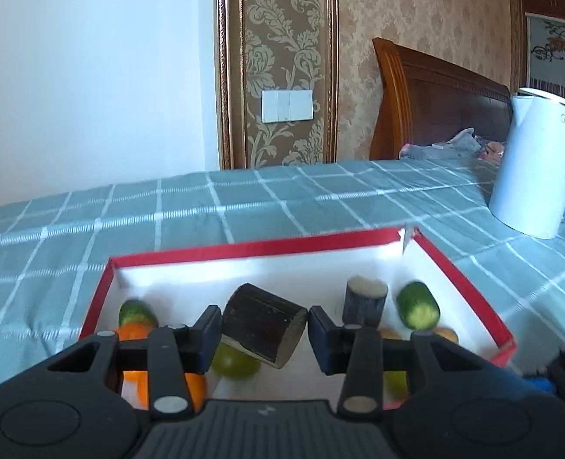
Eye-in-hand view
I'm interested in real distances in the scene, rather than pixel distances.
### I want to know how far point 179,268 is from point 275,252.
93 mm.

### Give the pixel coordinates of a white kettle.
539,163

